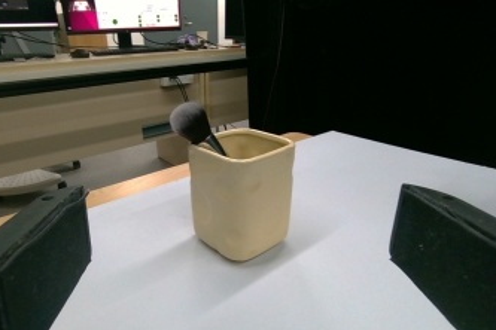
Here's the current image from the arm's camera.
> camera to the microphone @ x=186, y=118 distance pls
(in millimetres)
roughly 292 millimetres
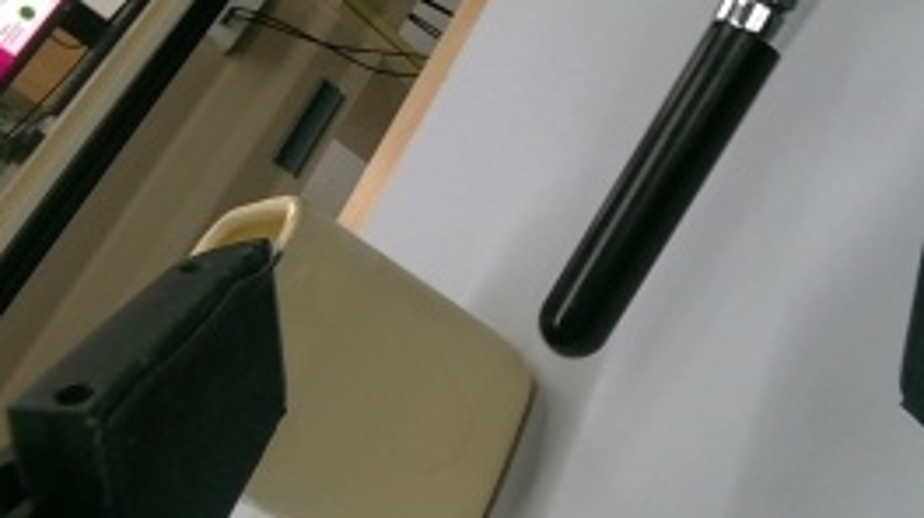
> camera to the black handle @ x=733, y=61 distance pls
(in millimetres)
roughly 155 millimetres
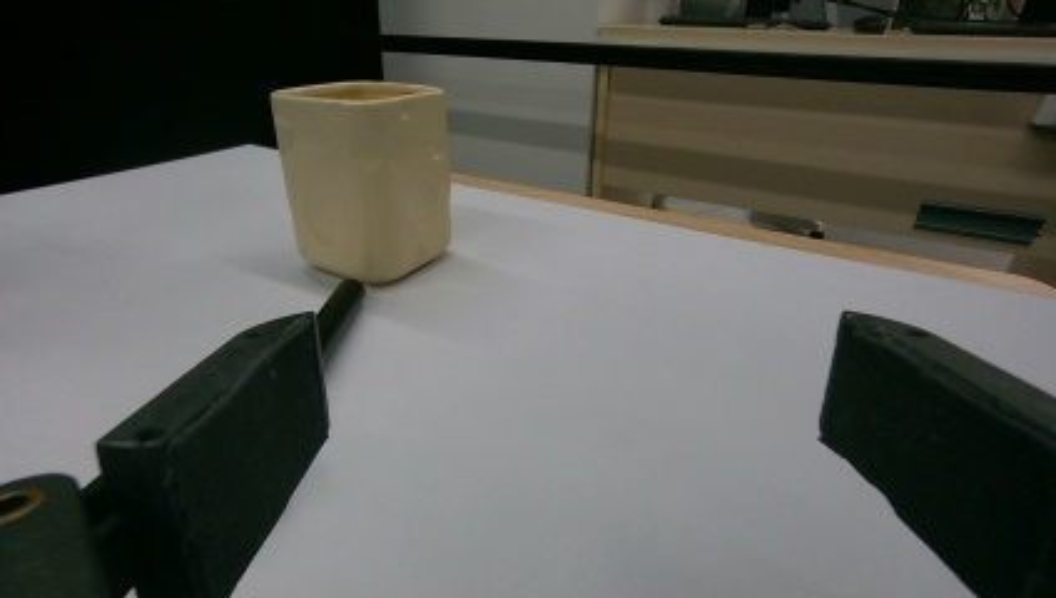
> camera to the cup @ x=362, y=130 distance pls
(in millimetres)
roughly 286 millimetres
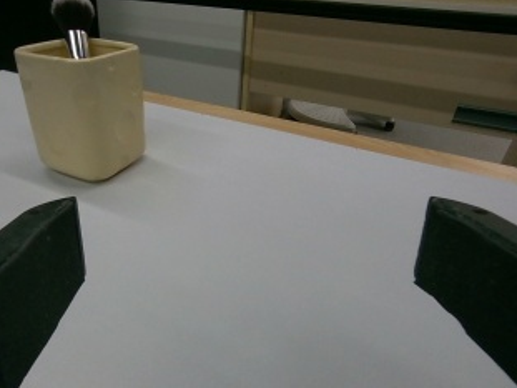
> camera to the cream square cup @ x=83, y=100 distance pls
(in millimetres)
roughly 281 millimetres
